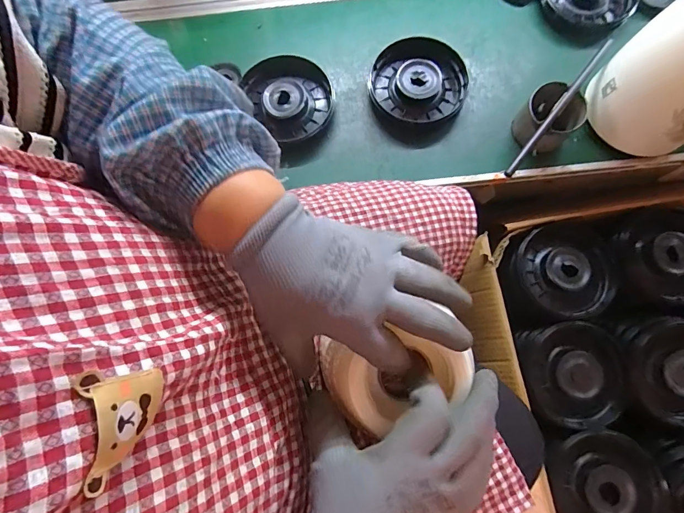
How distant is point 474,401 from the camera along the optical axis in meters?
0.250

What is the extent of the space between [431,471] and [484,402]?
5.8cm

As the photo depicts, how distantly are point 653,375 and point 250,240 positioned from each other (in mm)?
612

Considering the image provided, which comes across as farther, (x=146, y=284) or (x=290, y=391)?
(x=290, y=391)

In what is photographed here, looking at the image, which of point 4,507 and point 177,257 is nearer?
point 4,507

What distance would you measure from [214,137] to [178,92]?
3.1cm

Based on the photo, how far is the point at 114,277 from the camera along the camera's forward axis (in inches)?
7.48

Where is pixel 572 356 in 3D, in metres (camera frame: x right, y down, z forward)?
(0.313, 0.135, 0.504)

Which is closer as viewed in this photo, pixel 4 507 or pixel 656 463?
pixel 4 507

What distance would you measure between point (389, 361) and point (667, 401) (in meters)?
0.522

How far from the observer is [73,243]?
182 mm

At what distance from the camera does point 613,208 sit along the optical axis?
0.545 meters

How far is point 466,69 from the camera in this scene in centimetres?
53.5

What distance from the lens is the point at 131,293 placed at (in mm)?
194

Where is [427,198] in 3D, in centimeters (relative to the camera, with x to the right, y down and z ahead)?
(10.2, -6.9, 44.2)

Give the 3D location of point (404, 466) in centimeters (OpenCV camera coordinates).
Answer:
(3.8, 12.6, 22.2)

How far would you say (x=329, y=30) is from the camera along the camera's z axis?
22.27 inches

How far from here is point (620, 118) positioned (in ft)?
1.556

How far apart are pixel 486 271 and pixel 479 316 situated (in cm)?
6.8

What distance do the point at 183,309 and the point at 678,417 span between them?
0.660m

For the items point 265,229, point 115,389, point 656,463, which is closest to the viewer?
point 115,389

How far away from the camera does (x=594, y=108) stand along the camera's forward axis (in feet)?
1.616

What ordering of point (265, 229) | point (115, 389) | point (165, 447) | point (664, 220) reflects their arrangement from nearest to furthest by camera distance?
point (115, 389), point (165, 447), point (265, 229), point (664, 220)
